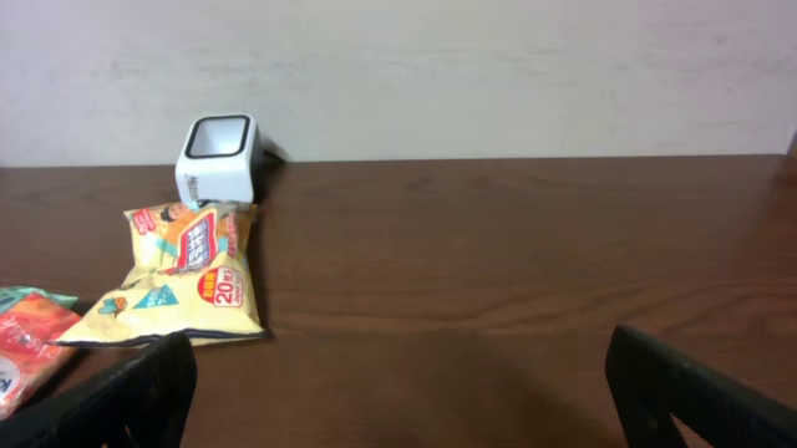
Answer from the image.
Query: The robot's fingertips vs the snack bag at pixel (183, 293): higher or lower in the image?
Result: The robot's fingertips are lower in the image.
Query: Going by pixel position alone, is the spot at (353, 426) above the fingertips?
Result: No.
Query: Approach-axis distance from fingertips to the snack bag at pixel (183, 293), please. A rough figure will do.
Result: The snack bag at pixel (183, 293): 7 in.
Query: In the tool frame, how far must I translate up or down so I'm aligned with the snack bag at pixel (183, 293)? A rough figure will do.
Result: Move 4 in down.
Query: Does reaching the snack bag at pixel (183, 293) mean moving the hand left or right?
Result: Left, that's it.
